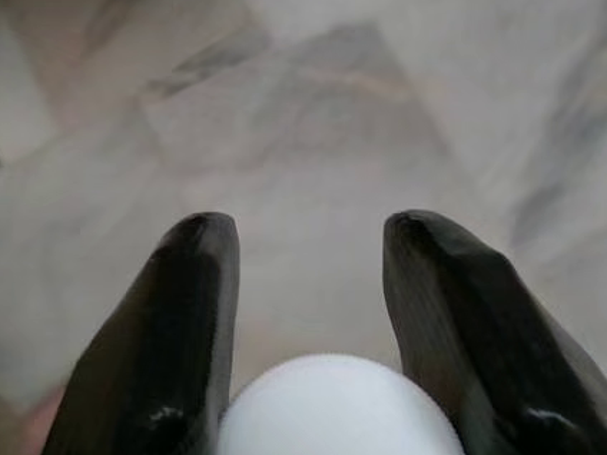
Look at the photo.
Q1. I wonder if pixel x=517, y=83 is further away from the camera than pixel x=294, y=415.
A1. Yes.

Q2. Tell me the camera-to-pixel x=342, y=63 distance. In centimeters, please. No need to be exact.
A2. About 74 centimetres.

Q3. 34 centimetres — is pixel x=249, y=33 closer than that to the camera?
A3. No.

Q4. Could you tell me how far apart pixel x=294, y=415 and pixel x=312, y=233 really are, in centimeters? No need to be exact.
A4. About 66 centimetres.

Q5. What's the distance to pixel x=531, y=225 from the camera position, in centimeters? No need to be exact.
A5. About 68 centimetres.

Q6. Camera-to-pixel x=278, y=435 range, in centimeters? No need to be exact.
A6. About 6 centimetres.

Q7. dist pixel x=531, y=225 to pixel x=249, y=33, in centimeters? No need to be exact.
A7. About 44 centimetres.

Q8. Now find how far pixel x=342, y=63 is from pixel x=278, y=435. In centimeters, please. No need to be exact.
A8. About 72 centimetres.

